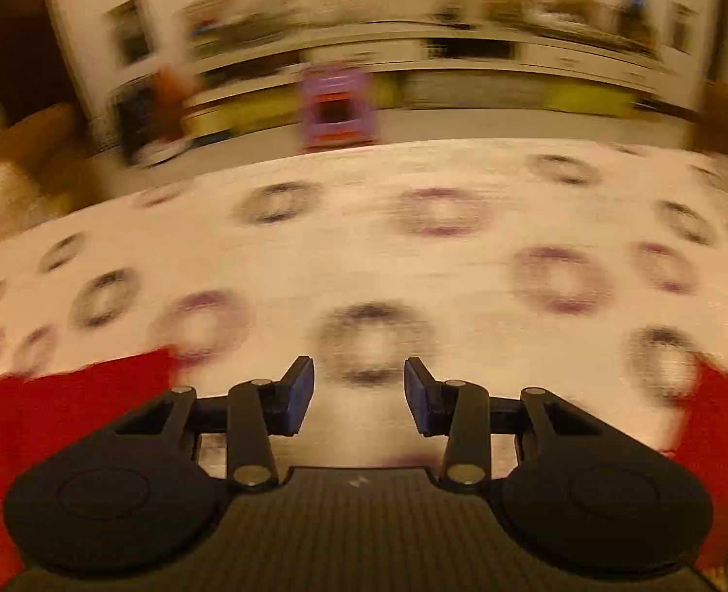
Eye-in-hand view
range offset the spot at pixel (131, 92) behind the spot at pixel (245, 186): 0.98m
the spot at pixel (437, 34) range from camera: 1.19m
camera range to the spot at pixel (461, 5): 1.28m
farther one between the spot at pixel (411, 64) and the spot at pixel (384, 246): The spot at pixel (411, 64)
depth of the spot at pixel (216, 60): 1.24m
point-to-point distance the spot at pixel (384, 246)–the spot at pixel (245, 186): 0.16m
